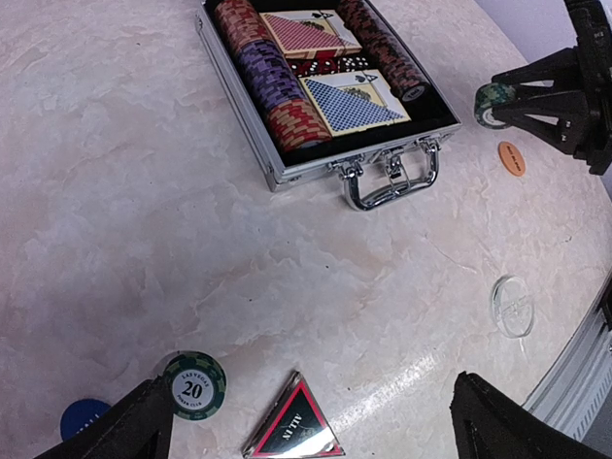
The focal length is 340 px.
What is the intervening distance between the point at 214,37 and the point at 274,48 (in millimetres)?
56

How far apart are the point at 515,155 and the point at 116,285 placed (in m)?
0.448

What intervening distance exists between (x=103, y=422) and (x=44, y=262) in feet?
0.600

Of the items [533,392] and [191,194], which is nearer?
[191,194]

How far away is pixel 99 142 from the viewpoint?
0.751 ft

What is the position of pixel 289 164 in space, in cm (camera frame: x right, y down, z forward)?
(-1.1, -4.5, 23.3)

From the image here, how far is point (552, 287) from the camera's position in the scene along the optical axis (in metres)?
0.325

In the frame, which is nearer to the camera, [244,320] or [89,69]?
[244,320]

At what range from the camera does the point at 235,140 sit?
0.868 feet

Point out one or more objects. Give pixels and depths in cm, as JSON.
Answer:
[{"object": "green chip", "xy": [493, 102], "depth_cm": 23.4}]

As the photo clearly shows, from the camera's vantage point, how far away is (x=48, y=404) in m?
0.159

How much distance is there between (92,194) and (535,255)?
436 mm

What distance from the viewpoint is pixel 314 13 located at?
31.4cm

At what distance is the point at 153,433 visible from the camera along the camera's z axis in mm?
81

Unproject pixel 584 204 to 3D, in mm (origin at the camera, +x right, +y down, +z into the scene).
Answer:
(437, -40, 415)

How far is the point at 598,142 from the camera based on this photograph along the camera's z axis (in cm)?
18.7

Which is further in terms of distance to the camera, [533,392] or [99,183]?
[533,392]

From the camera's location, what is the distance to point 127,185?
225 millimetres
